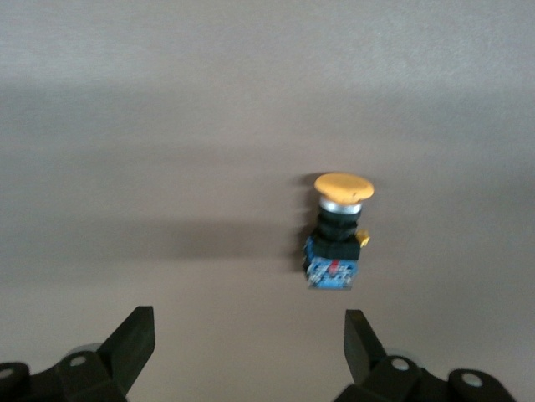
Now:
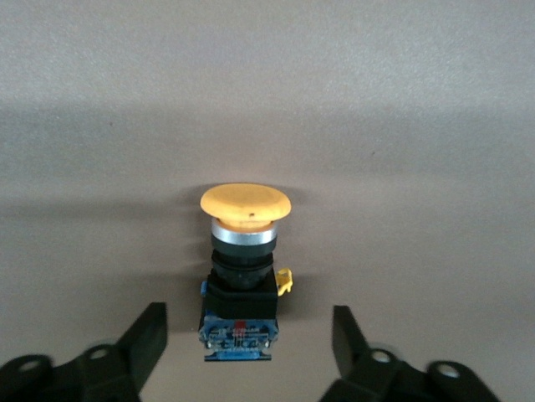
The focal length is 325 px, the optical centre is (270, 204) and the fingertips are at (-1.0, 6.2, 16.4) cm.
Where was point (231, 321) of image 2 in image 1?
[330, 260]
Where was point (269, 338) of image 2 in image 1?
[352, 273]
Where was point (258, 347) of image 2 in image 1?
[345, 279]
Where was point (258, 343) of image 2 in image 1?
[345, 276]
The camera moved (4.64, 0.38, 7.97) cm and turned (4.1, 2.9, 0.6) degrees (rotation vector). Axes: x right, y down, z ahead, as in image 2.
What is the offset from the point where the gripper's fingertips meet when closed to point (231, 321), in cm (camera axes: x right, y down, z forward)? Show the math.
In image 1: (330, 260)
Lens distortion: small
Without the rotation = (330, 260) rotated by (-4.1, -2.9, -0.6) degrees = (315, 283)
Shift in x = 315 - 231 = 84 px
Pixels from centre = 315 - 270 = 45 px
Depth = (focal length * move right - pixels from centre * move ahead) / shift = (325 * 4.64 - 45 * 7.97) / 84 = (1508 - 358.65) / 84 = 1149.35 / 84 = 13.7 cm
Right of the camera = (x - centre x) * depth / focal length = (231 - 270) * 13.7 / 325 = -1.6 cm
Down from the camera = (y - centre y) * depth / focal length = (321 - 204) * 13.7 / 325 = 4.9 cm
From the fingertips = (right, down, depth) - fingertips = (-1.6, 4.9, 13.7) - (-1.0, 6.2, 16.4) = (-0.6, -1.3, -2.7) cm
Between the fingers? maybe
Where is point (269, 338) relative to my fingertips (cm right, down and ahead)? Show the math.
In image 1: (352, 273)
Lens distortion: small
Without the rotation = (352, 273) rotated by (-4.1, -2.9, -0.6) degrees = (337, 296)
Shift in x = 337 - 269 = 68 px
Pixels from centre = 337 - 270 = 67 px
Depth = (focal length * move right - pixels from centre * move ahead) / shift = (325 * 4.64 - 67 * 7.97) / 68 = (1508 - 533.99) / 68 = 974.01 / 68 = 14.3 cm
Right of the camera = (x - centre x) * depth / focal length = (269 - 270) * 14.3 / 325 = 0.0 cm
Down from the camera = (y - centre y) * depth / focal length = (338 - 204) * 14.3 / 325 = 5.9 cm
From the fingertips = (right, down, depth) - fingertips = (0.0, 5.9, 14.3) - (-1.0, 6.2, 16.4) = (1.0, -0.3, -2.1) cm
Between the fingers? yes
